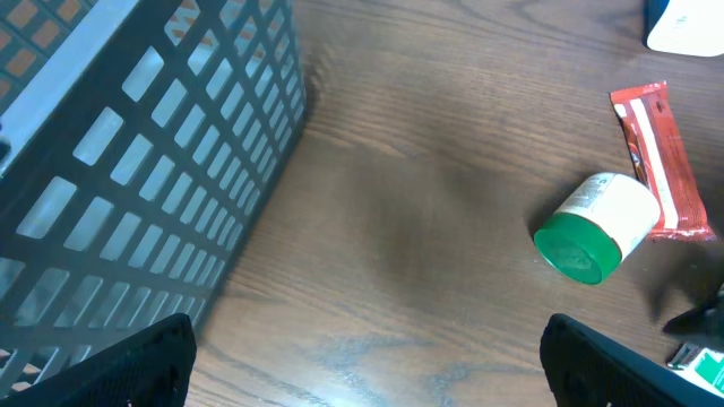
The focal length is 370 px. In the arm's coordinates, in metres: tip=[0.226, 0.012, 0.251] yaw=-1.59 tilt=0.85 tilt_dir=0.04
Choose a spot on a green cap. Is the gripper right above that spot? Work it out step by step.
Green cap: pixel (574, 244)
Spot straight below the gripper: (379, 348)
Error right in the picture ≈ 0.162 m
Error up in the picture ≈ 0.080 m
Picture right, in the arm's axes = (cos(yaw), sin(yaw)) = (cos(-1.59), sin(-1.59)) = (-0.019, -1.000)
Picture up, in the arm's axes = (-sin(yaw), cos(yaw)) = (1.000, -0.019)
Move = error right * picture right + error up * picture up = 0.162 * (-0.019, -1.000) + 0.080 * (1.000, -0.019) = (0.077, -0.164) m
Goal = tip + move = (0.226, 0.012) + (0.077, -0.164) = (0.303, -0.152) m
Distance to move = sqrt(0.077^2 + (-0.164)^2) = 0.181 m
Lined up (within 0.02 m)? 0.181 >= 0.02, so no
